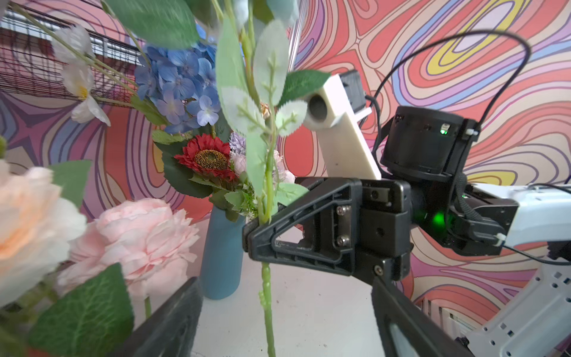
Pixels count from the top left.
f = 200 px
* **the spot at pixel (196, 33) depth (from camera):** 4.3 in
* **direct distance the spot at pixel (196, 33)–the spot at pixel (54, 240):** 4.4 in
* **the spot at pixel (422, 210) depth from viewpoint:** 8.3 in
